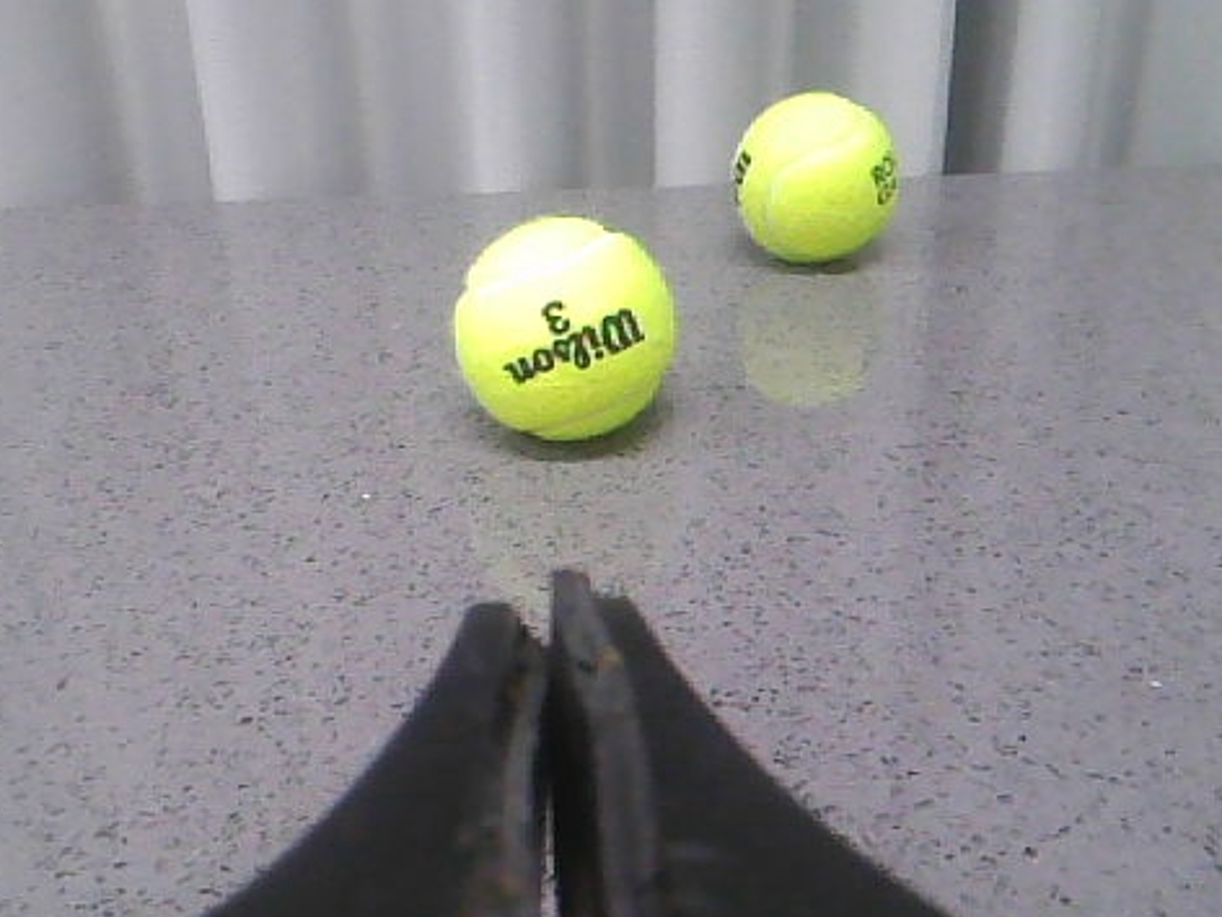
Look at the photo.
<question>Determine whether the Wilson ball at pixel (x=568, y=325) is narrower than 40 mm.
a. Yes
b. No</question>
<answer>b.</answer>
<question>How far does the camera sit from the Wilson ball at pixel (x=568, y=325)?
a. 227 mm
b. 378 mm</question>
<answer>b.</answer>
